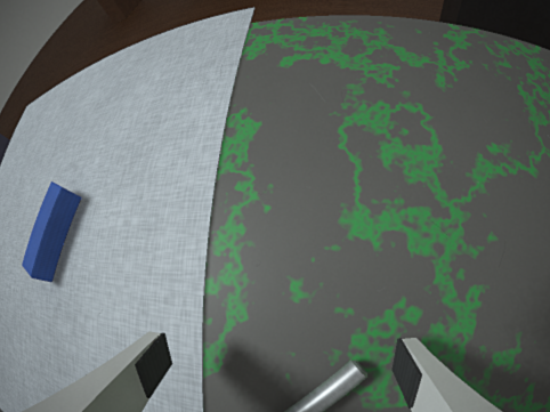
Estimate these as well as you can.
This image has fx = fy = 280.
Operator: Does pixel (183, 361) or the block at pixel (50, 232) sit farther from the camera?
1: the block at pixel (50, 232)
2: pixel (183, 361)
Robot: 1: the block at pixel (50, 232)
Operator: which is nearer, pixel (164, 242) or pixel (346, 323)
1: pixel (164, 242)
2: pixel (346, 323)
Robot: 2: pixel (346, 323)
Operator: What depth does the camera see pixel (61, 293) at?
1: 0.086 m
2: 0.294 m
3: 0.159 m
Robot: 3: 0.159 m
Operator: does the camera sit more than 0.06 m from pixel (372, 178)
1: Yes
2: No
Robot: 1: Yes
Operator: Which one is closer to the lens, pixel (256, 110) or pixel (184, 257), in this image?
1: pixel (184, 257)
2: pixel (256, 110)
Robot: 1: pixel (184, 257)
